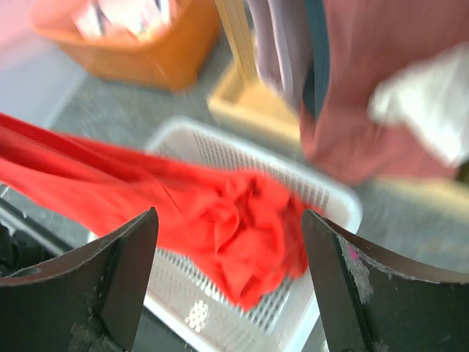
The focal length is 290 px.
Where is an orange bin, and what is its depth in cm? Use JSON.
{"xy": [168, 61], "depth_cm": 56.8}
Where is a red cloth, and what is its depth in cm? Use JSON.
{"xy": [233, 220], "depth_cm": 41.2}
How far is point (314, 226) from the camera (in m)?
0.129
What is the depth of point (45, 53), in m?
0.747
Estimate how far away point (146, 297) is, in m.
0.391
